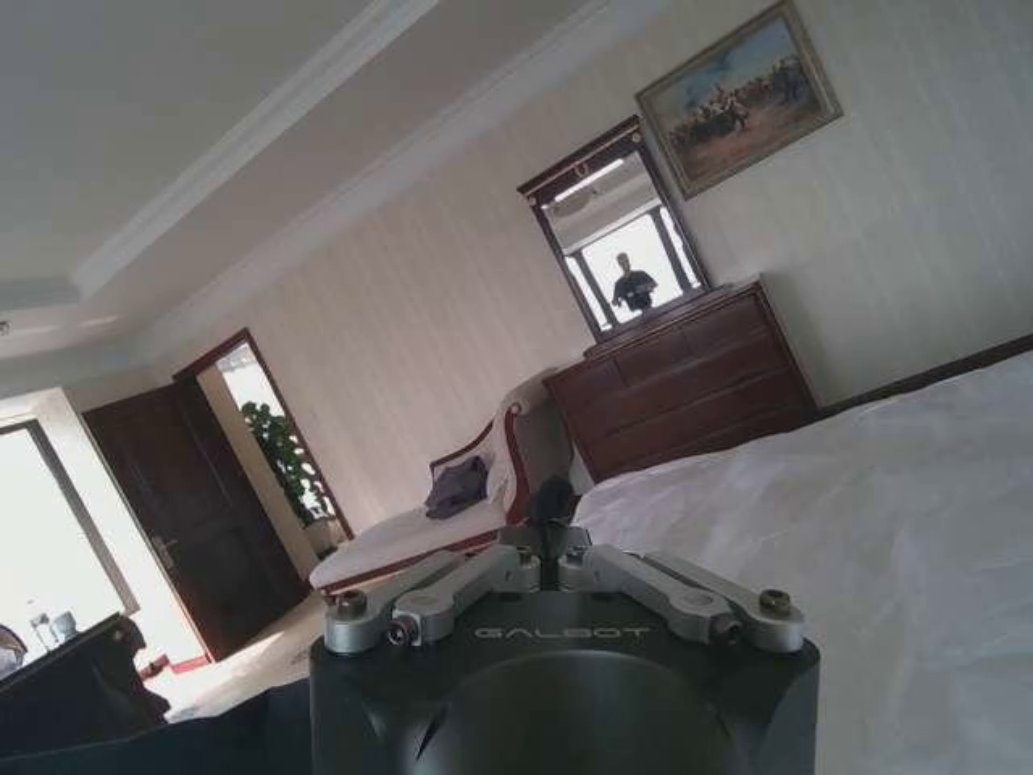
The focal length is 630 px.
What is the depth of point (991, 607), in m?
0.663
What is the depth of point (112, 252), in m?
3.498
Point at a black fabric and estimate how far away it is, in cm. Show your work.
Location: (460, 485)
Endpoints: (425, 504), (486, 473)
Size in pixels = sqrt((486 - 425)^2 + (504 - 473)^2) = 68 px
Real size: about 41.8 cm
Distance from the camera = focal length * real size / size in pixels = 630 * 41.8 / 68 = 387.3 cm
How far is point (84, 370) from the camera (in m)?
4.542
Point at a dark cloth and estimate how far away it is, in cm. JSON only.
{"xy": [633, 289], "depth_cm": 350.7}
